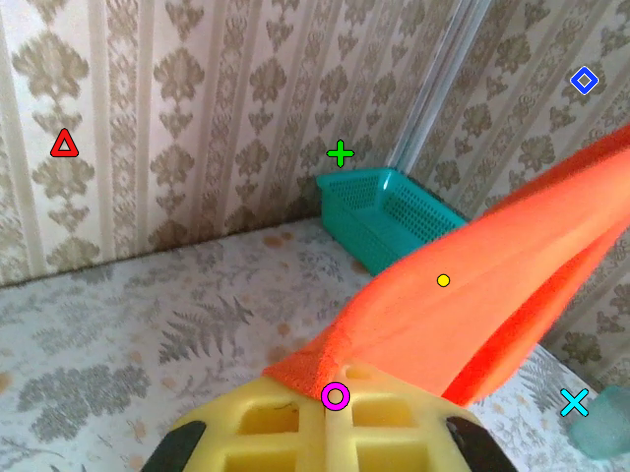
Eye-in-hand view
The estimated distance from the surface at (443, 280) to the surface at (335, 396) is 4.6 cm.
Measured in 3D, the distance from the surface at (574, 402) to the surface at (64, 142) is 86.6 cm.
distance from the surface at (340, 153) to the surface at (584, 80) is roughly 45.1 cm
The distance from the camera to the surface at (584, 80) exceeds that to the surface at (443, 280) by 55.3 cm.
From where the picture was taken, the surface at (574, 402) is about 64.8 cm away.
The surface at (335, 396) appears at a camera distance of 7.0 cm.
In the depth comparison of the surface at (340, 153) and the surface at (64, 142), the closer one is the surface at (64, 142).
